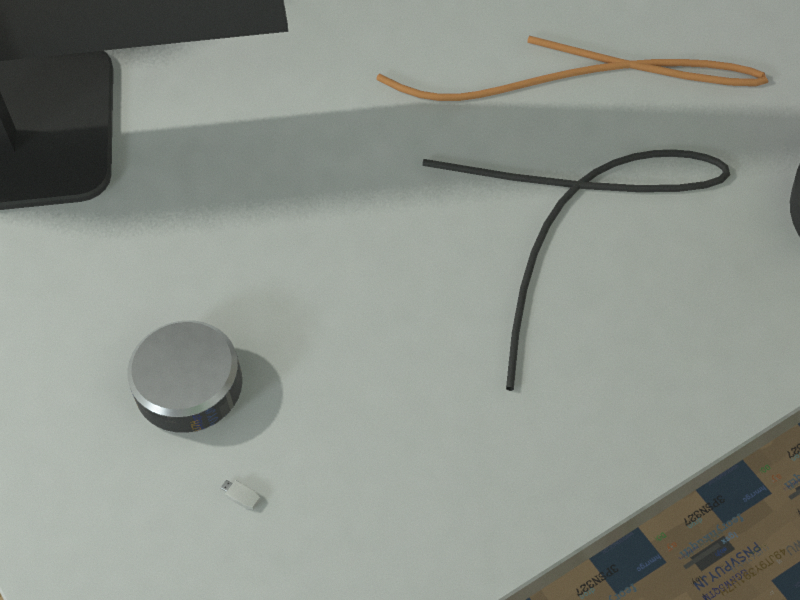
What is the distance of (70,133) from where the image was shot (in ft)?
4.441

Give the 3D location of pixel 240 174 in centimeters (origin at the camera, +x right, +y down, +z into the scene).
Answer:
(-13.6, -10.7, 133.2)

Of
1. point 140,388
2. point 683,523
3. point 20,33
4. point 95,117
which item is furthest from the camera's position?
point 683,523

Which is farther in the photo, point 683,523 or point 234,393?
point 683,523

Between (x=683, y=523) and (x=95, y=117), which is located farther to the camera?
(x=683, y=523)

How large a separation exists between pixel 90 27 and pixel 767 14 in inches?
23.40

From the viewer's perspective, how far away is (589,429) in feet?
3.883

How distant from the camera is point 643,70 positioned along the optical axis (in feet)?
4.479

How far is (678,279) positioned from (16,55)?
1.869 feet

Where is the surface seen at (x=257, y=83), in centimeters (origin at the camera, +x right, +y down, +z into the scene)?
(-12.6, -19.2, 138.5)

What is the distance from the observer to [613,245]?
1.272 meters

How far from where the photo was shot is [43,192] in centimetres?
132.1

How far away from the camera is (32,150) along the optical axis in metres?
1.346

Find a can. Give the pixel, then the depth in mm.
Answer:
[185, 376], 1187 mm

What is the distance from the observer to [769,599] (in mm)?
1881

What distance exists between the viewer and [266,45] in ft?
4.621

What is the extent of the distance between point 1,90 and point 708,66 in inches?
24.51

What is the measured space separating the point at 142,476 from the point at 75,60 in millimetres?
420
